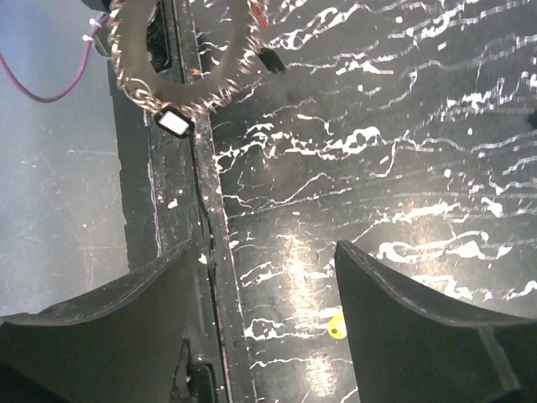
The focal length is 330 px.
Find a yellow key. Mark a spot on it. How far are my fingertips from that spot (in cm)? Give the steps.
Where the fingertips would meet: pixel (265, 248), depth ≈ 14.9 cm
Yellow key: pixel (336, 325), depth ≈ 35.3 cm
Ahead = object depth − fingertip depth = 35.3 − 14.9 = 20.4 cm
Right of the fingertips ≈ 7.5 cm
Down from the fingertips ≈ 11.0 cm
Total distance = √(ahead² + right² + down²) = √(20.4² + 7.5² + 11.0²) = 24.4 cm
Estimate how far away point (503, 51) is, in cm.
33.9
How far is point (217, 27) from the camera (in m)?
0.46
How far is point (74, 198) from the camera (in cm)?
50.1
